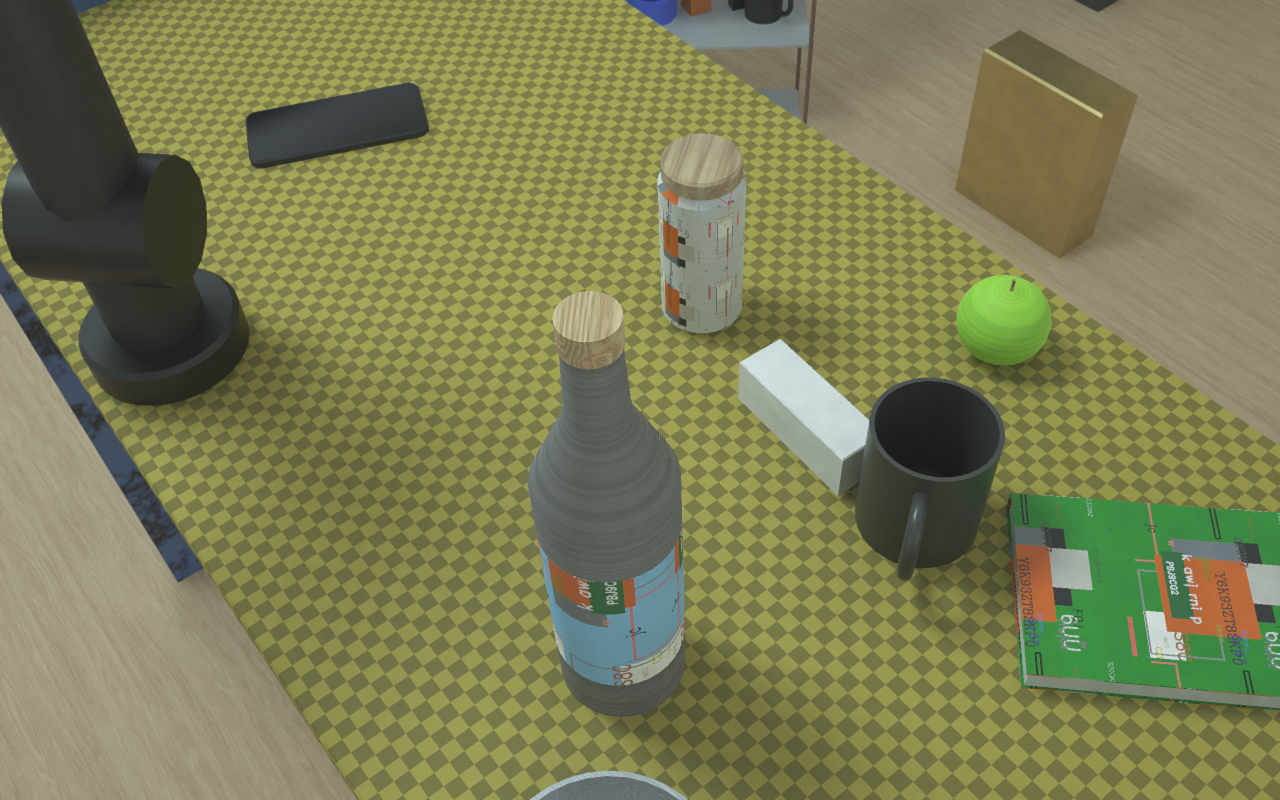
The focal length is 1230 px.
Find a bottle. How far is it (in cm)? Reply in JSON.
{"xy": [609, 523], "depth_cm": 58.1}
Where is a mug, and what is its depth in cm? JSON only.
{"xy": [933, 446], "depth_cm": 81.1}
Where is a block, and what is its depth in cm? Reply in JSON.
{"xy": [805, 414], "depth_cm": 81.8}
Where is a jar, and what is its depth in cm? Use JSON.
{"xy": [701, 232], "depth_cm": 84.0}
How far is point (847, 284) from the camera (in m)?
0.951
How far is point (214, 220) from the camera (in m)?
1.028
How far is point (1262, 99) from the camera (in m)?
2.466
